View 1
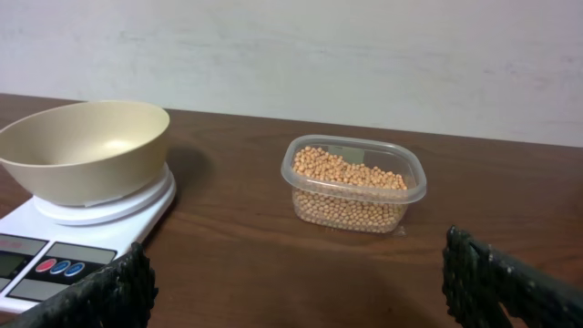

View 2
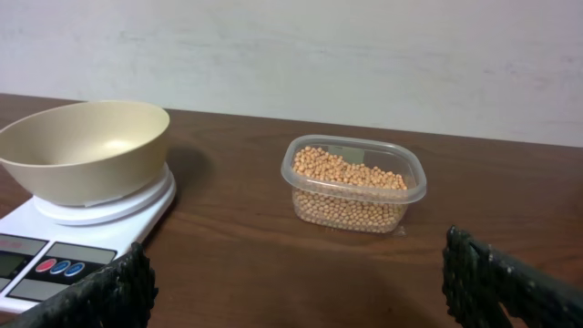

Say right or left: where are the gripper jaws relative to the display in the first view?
right
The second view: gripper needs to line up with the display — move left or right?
left
